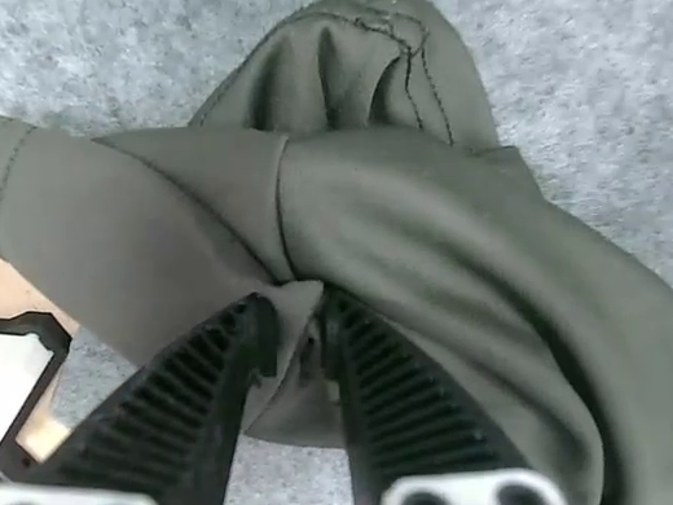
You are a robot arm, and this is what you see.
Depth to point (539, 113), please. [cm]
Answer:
16 cm
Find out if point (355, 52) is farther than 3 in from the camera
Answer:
yes
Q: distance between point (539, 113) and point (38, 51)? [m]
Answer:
0.13 m
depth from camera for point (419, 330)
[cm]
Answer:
15 cm
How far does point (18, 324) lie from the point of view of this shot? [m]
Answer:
0.19 m
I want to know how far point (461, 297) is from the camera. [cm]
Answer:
15 cm
